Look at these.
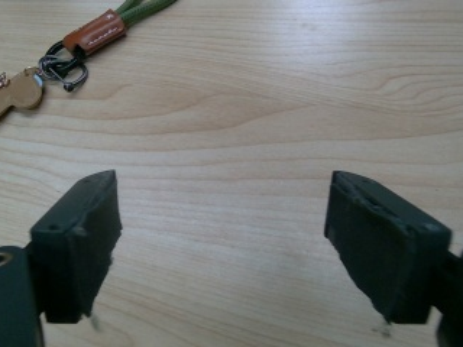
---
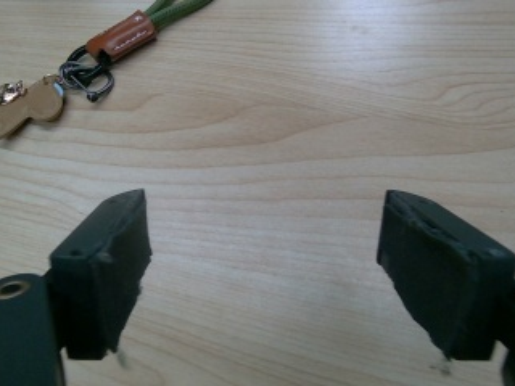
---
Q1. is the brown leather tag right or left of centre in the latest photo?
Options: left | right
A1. left

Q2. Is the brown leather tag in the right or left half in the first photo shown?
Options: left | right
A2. left

